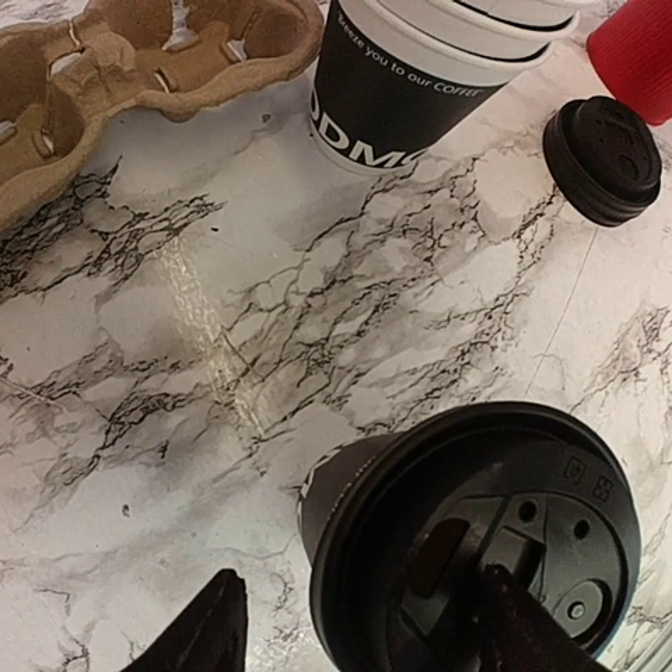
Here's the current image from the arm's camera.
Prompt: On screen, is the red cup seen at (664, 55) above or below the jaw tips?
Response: Above

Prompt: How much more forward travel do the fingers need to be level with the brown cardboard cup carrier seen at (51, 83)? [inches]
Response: Approx. 4.9in

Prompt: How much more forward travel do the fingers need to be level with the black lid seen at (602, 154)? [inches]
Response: Approx. 8.4in

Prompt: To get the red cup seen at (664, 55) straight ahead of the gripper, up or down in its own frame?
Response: Up

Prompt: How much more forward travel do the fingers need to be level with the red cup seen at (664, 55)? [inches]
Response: Approx. 10.7in

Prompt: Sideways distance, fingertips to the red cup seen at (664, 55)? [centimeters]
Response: Right by 23.6cm

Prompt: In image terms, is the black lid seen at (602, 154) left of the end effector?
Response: No

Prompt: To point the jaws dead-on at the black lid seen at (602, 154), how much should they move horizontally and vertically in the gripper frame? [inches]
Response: Right by 5.9in; up by 3.6in

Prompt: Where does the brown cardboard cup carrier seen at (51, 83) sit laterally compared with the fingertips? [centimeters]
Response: Left by 13.4cm

